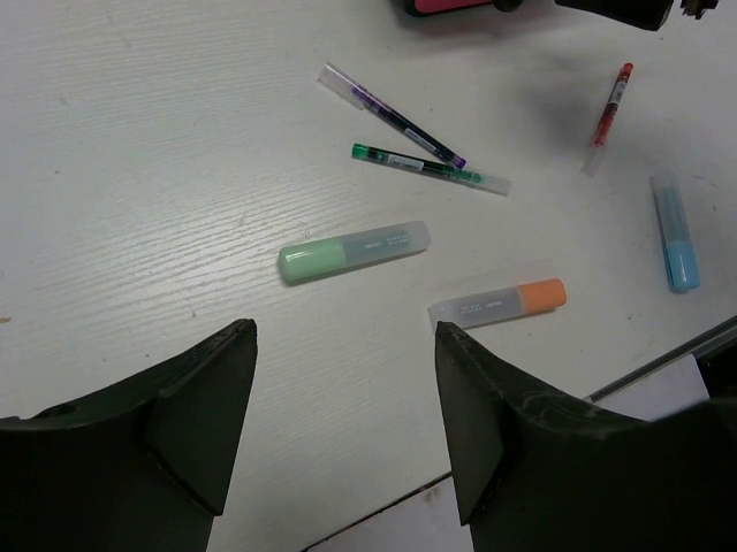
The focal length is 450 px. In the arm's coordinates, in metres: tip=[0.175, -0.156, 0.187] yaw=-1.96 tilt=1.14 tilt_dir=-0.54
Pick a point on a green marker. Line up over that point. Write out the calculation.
Green marker: pixel (320, 258)
Going straight down, the gripper lands at: (276, 359)
Offset right in the picture ≈ 0.026 m
Offset up in the picture ≈ 0.071 m
Picture right, in the arm's axes = (cos(yaw), sin(yaw)) = (cos(-1.96), sin(-1.96)) = (-0.379, -0.925)
Picture up, in the arm's axes = (-sin(yaw), cos(yaw)) = (0.925, -0.379)
Move = offset right × picture right + offset up × picture up = 0.026 × (-0.379, -0.925) + 0.071 × (0.925, -0.379) = (0.056, -0.051) m
Target = tip + move = (0.175, -0.156) + (0.056, -0.051) = (0.231, -0.207) m
Distance to move = √(0.056² + (-0.051)²) = 0.076 m
Already lined up (within 0.02 m)? 0.076 ≥ 0.02, so no
